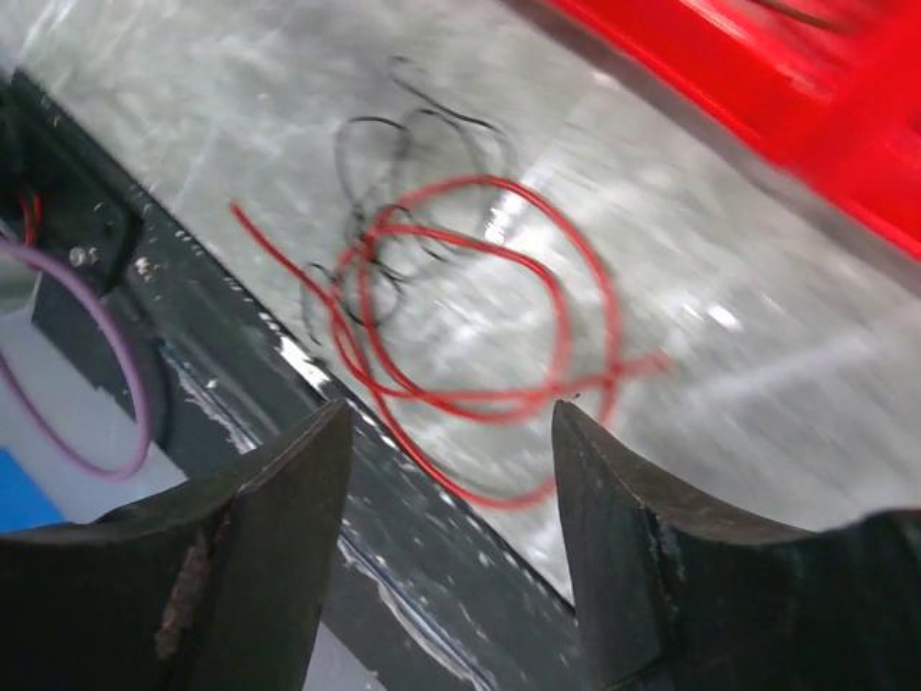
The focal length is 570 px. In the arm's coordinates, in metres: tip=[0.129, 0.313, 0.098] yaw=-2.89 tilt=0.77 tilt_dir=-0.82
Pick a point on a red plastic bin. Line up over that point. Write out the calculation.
Red plastic bin: at (823, 101)
Going straight down, the gripper lands at: (549, 348)
Error right in the picture: about 0.081 m
Error up in the picture: about 0.077 m
Picture right, in the arm's axes = (cos(yaw), sin(yaw)) = (cos(-2.89), sin(-2.89)) = (-0.969, -0.249)
Picture up, in the arm's axes = (-sin(yaw), cos(yaw)) = (0.249, -0.969)
Move = error right * picture right + error up * picture up = 0.081 * (-0.969, -0.249) + 0.077 * (0.249, -0.969) = (-0.059, -0.095) m
Target = tip + move = (0.129, 0.313) + (-0.059, -0.095) = (0.070, 0.218) m
Length of the move = sqrt((-0.059)^2 + (-0.095)^2) = 0.112 m
Lined up before the move (within 0.02 m)? 0.112 >= 0.02, so no
